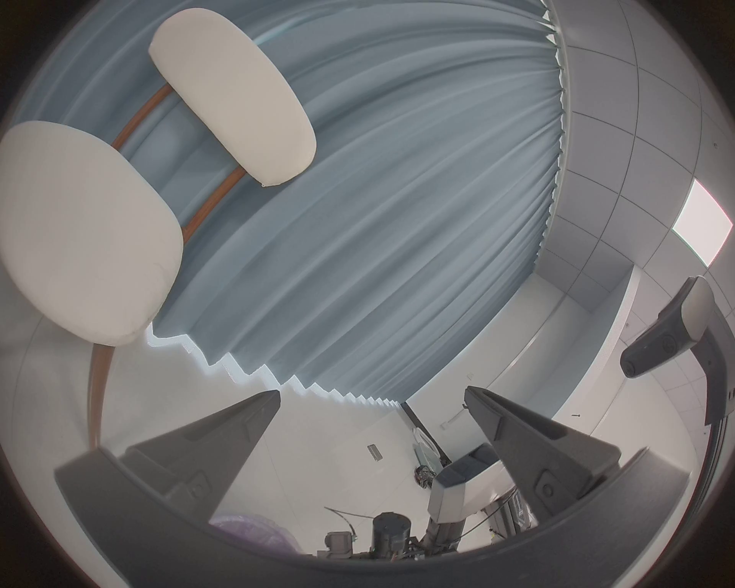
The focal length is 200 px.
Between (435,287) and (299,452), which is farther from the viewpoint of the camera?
(435,287)

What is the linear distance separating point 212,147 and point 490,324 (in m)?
3.140

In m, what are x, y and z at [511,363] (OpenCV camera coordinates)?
(1.890, 0.909, 2.168)

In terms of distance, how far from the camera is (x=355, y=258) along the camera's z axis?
2.407ft

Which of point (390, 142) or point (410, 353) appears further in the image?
point (410, 353)

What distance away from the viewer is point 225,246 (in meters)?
0.449

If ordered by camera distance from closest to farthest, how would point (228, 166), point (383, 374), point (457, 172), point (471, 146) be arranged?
point (228, 166)
point (471, 146)
point (457, 172)
point (383, 374)

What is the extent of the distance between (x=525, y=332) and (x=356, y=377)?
2.421 metres

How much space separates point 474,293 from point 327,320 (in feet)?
4.126

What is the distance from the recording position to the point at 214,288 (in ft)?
1.764

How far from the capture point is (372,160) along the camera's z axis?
58.3 centimetres

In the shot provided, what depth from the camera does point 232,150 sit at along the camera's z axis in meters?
0.323

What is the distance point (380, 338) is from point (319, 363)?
1.246ft

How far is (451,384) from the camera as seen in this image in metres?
2.391

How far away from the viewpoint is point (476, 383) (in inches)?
89.76

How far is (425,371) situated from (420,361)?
419mm

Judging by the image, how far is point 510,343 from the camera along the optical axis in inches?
90.08

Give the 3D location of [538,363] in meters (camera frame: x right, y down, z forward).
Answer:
(2.227, 0.893, 2.003)

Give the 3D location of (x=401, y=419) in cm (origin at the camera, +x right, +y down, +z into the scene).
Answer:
(40.7, 148.6, 209.9)

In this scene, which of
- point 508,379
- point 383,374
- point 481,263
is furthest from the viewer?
point 508,379

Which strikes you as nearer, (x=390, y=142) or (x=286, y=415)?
(x=390, y=142)

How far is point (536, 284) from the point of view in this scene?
7.957ft

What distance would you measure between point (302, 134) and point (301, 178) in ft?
0.419
